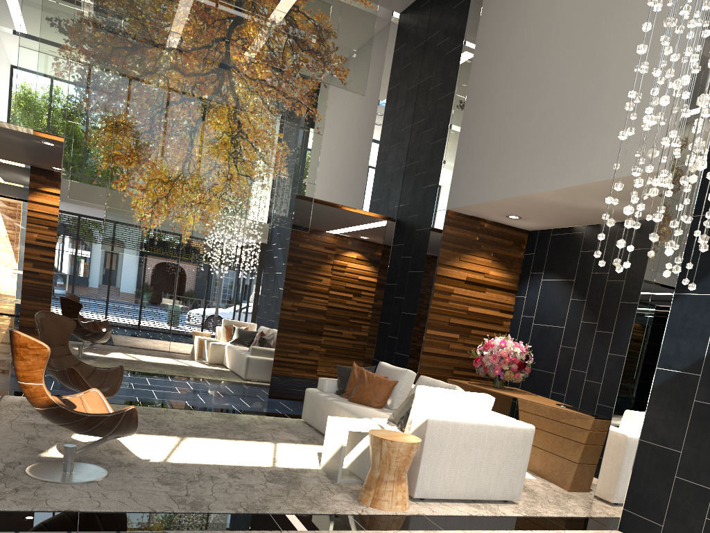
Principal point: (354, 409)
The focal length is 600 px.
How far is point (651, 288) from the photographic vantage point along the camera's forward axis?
461 centimetres

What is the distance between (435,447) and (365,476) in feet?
2.06

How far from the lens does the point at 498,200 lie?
21.4 ft

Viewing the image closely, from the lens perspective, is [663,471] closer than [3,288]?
Yes

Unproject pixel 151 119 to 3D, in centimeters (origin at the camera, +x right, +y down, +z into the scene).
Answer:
(-216, -308, 635)

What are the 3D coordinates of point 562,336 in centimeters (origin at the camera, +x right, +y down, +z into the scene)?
(251, -89, 723)

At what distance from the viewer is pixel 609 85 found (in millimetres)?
5172

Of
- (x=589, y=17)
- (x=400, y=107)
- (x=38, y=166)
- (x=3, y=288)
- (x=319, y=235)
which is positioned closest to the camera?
(x=589, y=17)

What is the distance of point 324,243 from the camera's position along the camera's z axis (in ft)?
37.1

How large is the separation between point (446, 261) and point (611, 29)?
295 cm

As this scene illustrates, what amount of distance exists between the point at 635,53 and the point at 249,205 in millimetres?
4099

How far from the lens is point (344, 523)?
12.7 feet

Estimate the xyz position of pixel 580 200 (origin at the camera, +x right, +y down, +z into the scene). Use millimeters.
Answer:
(2247, -2083, 5953)

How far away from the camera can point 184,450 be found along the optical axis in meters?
4.98

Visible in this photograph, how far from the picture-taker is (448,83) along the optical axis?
25.1 feet

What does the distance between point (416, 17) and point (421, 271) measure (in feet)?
11.7

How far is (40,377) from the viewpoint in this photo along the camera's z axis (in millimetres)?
3560

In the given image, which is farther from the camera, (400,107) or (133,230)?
(400,107)

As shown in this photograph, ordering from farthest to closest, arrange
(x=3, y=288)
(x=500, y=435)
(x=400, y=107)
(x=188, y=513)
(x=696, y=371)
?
(x=3, y=288), (x=400, y=107), (x=500, y=435), (x=696, y=371), (x=188, y=513)

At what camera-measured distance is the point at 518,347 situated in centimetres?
721

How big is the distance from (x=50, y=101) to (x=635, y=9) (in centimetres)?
547

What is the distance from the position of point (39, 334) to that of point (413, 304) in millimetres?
4544
